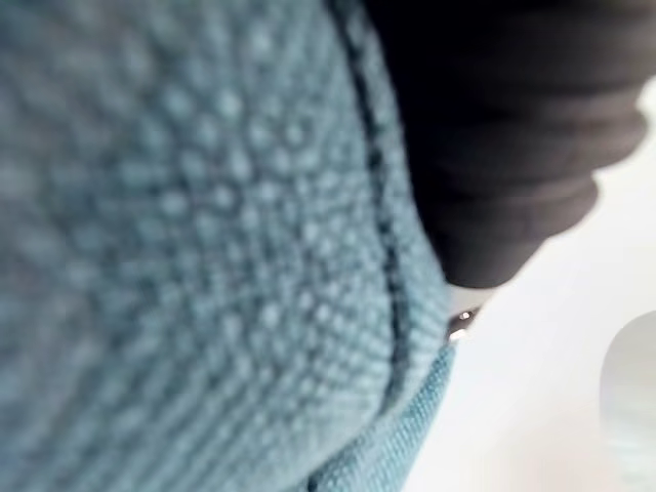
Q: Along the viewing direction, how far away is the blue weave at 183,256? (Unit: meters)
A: ~0.062m.
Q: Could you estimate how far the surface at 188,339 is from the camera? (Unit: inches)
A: ~2.4in.
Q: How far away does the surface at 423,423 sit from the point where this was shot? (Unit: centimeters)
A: ~11.1cm.
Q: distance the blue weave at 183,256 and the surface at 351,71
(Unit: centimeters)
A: ~6.3cm.
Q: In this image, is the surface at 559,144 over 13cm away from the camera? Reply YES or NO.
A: NO.
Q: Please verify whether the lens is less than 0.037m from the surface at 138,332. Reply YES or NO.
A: NO.
